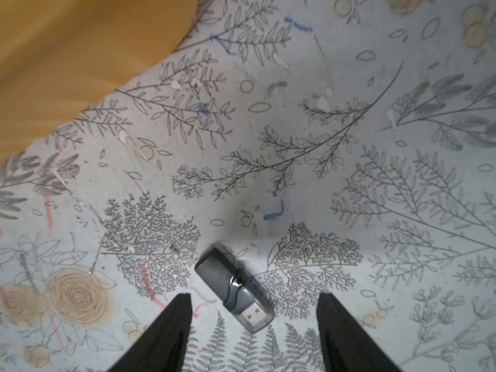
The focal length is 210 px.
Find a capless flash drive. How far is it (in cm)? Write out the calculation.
Position in the image: (234, 288)
Opposite edges: (204, 253), (266, 325)
Span in pixels = √((266 − 204)² + (325 − 253)²) = 95 px
Actual span ≈ 5.6 cm
Distance from the camera = focal length × actual span / span in pixels = 210 × 5.6 / 95 = 12.4 cm
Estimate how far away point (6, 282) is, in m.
0.131
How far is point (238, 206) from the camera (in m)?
0.118
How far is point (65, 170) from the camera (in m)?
0.115
